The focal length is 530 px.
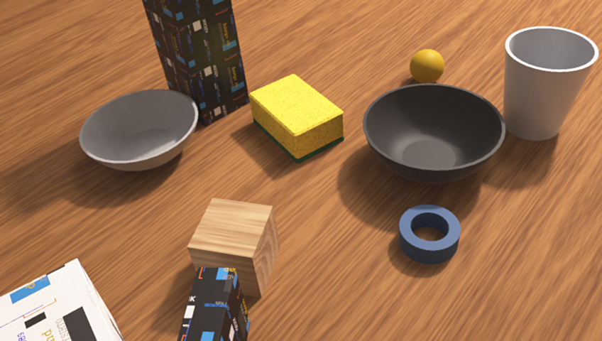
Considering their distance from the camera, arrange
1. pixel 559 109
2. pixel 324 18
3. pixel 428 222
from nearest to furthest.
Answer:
1. pixel 428 222
2. pixel 559 109
3. pixel 324 18

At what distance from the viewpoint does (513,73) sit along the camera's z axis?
506mm

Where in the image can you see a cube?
(238, 242)

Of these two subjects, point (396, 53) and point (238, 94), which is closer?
point (238, 94)

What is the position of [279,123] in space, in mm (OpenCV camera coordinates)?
(-22, -48, 542)

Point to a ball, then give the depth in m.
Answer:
(427, 66), 0.606 m

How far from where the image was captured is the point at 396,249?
461mm

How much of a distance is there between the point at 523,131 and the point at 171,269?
0.369 m

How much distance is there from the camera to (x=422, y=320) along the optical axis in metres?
0.409

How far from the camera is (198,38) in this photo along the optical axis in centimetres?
54.4

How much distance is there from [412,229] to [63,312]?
284mm

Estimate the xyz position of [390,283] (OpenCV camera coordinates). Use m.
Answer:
(0.073, 0.092, 0.436)

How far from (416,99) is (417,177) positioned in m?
0.114

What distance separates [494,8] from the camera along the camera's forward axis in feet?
2.470

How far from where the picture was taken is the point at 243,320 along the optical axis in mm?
398

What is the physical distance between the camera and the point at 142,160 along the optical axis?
519 mm

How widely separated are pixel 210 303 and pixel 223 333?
22 mm

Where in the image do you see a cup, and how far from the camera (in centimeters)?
[542,89], 49.4 centimeters

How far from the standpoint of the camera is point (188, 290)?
0.448 metres

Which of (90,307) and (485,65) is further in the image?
(485,65)
